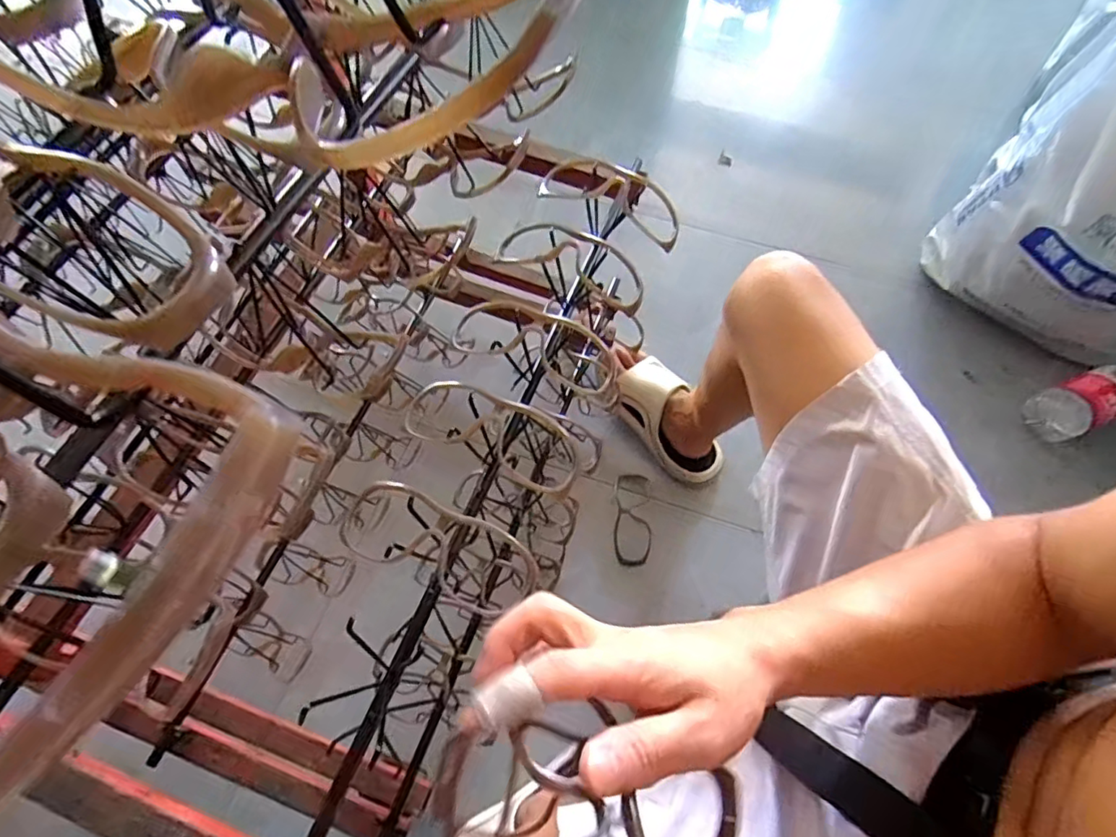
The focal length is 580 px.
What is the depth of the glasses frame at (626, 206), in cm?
57.7
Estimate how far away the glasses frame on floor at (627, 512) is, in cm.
92.8
